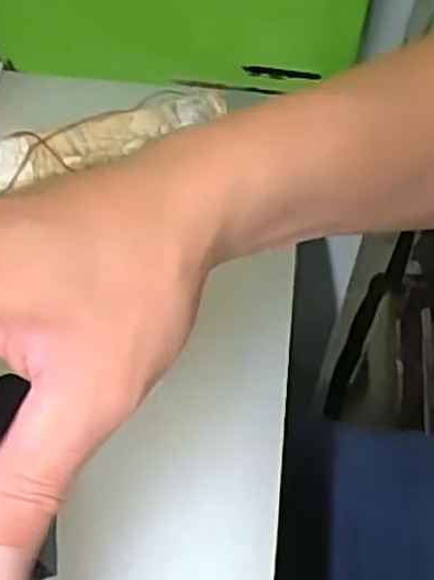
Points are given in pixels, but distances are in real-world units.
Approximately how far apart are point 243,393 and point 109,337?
0.108 metres

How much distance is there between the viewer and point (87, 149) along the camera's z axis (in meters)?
0.392

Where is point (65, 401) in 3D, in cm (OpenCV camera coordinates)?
(-4.2, 3.1, 21.3)

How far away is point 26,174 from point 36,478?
0.210 metres

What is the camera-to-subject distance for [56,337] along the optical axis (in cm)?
21.4

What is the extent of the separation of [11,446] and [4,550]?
0.029 metres

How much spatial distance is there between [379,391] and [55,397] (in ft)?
2.704

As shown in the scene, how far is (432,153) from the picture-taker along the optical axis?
0.273m

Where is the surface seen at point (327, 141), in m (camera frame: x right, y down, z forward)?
(0.036, -0.048, 0.252)

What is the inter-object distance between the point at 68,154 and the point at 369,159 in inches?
6.98

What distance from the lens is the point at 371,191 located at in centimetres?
27.5

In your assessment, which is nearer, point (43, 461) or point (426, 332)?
point (43, 461)

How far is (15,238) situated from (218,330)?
0.382 ft

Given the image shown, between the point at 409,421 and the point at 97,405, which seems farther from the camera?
the point at 409,421

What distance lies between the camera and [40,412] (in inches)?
8.45

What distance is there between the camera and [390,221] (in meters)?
0.296

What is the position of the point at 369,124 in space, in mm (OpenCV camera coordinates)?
(51, -55, 260)

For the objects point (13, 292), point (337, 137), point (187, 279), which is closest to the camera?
point (13, 292)

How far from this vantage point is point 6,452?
21.3cm

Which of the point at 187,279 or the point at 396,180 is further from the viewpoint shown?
the point at 396,180

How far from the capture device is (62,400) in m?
0.214

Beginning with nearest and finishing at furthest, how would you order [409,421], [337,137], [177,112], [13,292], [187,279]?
[13,292], [187,279], [337,137], [177,112], [409,421]

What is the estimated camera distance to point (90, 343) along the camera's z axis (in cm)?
21.2
